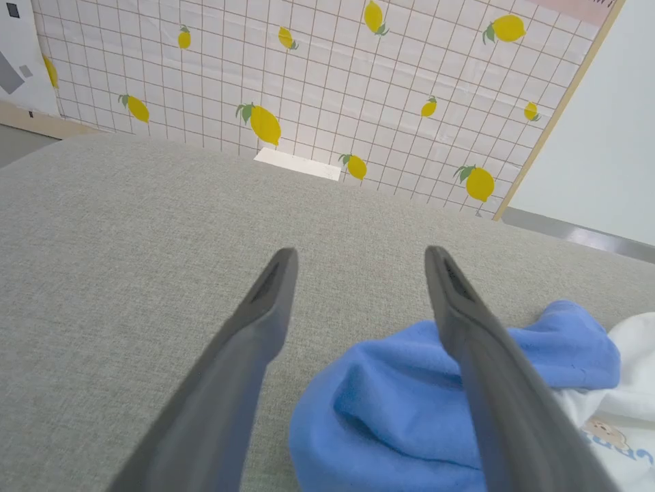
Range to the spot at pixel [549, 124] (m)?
0.774 m
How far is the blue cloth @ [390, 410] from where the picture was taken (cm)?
16.7 cm
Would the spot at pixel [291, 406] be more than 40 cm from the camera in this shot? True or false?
False
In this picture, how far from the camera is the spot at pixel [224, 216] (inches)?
12.0 in
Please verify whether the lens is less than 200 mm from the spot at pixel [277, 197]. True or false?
False
